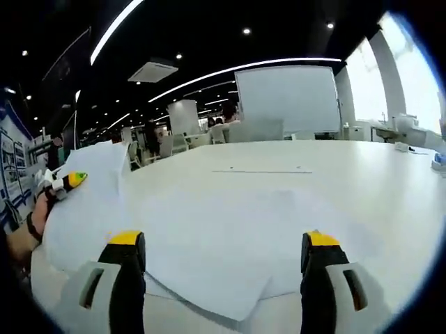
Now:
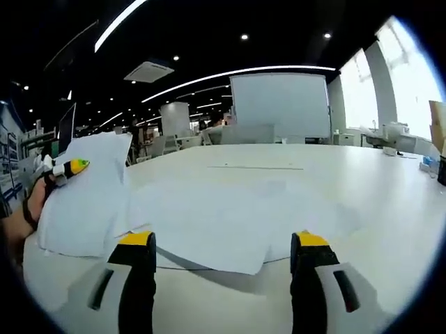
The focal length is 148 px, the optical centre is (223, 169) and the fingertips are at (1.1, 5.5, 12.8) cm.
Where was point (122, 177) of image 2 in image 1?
[118, 189]
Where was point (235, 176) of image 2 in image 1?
[238, 182]
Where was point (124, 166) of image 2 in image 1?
[119, 177]
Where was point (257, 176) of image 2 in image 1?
[262, 182]
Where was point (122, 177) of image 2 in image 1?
[117, 189]
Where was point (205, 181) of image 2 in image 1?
[205, 189]
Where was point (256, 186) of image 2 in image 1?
[260, 195]
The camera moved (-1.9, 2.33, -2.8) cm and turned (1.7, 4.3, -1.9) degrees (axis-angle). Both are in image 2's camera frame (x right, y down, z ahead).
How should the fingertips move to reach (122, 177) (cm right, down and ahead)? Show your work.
In image 1: (118, 189)
Lens distortion: too large to triangulate
Estimated depth ≈ 23.3 cm
Right of the camera ≈ -19.1 cm
Down from the camera ≈ 1.6 cm
Offset = (right, down, depth) - fingertips = (-19.1, 1.6, 23.3) - (1.1, 5.5, 12.8) = (-20.2, -3.9, 10.5) cm
Would the fingertips close on that exact spot? no
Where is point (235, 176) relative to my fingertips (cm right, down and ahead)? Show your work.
In image 1: (238, 182)
Lens distortion: small
With the camera's turn undone = (238, 182) rotated by (-1.7, -4.3, 1.9) degrees = (226, 187)
Disparity in y = 187 - 176 = 11 px
Pixels from centre = 187 - 169 = 18 px
Depth = (focal length · move down - pixels from centre · move ahead) / disparity = (148 · 2.33 - 18 · (-2.8)) / 11 = (344.84 - (-50.4)) / 11 = 395.24 / 11 = 35.9 cm
Right of the camera = (x - centre x) · depth / focal length = (235 - 223) · 35.9 / 148 = 2.9 cm
Down from the camera = (y - centre y) · depth / focal length = (176 - 169) · 35.9 / 148 = 1.7 cm
Offset = (right, down, depth) - fingertips = (2.9, 1.7, 35.9) - (1.1, 5.5, 12.8) = (1.8, -3.8, 23.1) cm
Would the fingertips close on that exact spot? no
